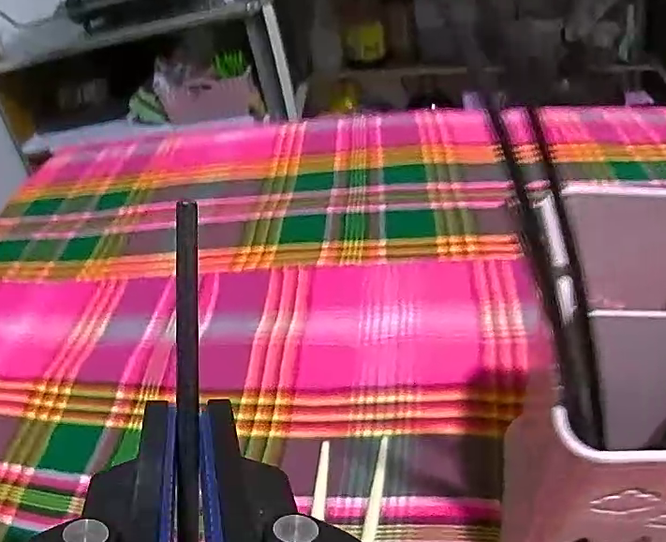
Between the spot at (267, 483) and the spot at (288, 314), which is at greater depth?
The spot at (288, 314)

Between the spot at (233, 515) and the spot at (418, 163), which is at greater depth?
The spot at (418, 163)

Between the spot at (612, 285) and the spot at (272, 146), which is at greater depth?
The spot at (272, 146)

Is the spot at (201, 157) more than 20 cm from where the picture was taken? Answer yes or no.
Yes

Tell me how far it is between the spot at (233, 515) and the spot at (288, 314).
29.1 cm

